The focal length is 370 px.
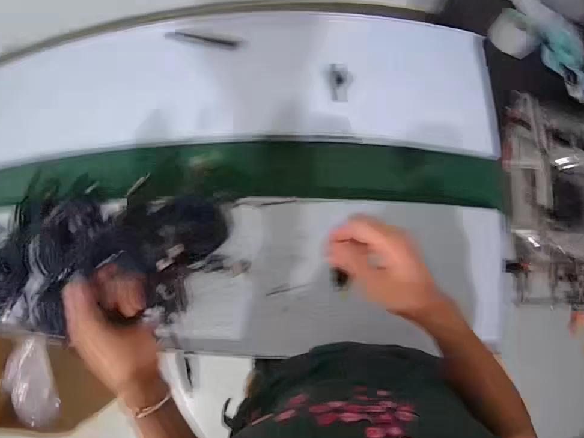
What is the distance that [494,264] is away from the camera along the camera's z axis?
529 millimetres

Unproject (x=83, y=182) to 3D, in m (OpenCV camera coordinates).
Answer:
(-0.342, -0.072, 0.551)

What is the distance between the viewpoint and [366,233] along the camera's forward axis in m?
0.332

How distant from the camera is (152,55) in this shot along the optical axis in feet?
1.829

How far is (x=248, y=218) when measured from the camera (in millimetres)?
545

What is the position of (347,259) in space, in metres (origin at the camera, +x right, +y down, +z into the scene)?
(0.052, 0.037, 0.339)

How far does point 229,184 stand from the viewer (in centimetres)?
54.9

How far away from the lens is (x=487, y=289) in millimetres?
530

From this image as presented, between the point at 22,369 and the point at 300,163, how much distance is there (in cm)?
89.3

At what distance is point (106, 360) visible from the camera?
0.277 m

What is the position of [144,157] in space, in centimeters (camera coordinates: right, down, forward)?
(-23.2, -10.4, 55.8)

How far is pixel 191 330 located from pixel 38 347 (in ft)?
2.099

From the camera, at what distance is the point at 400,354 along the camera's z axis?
15.72 inches

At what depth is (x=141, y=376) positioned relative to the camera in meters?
0.299
